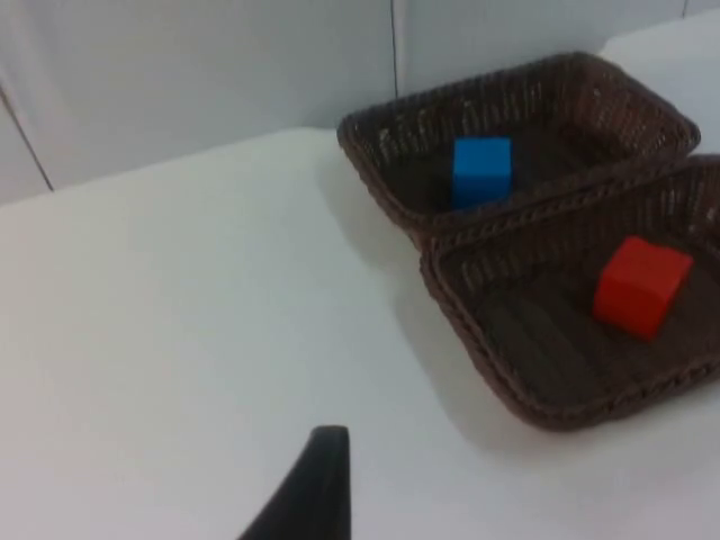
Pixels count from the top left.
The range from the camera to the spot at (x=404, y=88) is 81.2cm.
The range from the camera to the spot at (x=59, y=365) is 56.9cm.
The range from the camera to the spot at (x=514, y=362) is 51.6cm.
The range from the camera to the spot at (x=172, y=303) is 60.8cm.
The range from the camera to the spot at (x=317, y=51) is 74.1cm.
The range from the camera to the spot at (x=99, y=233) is 68.4cm.
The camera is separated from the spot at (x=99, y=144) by 72.1cm.
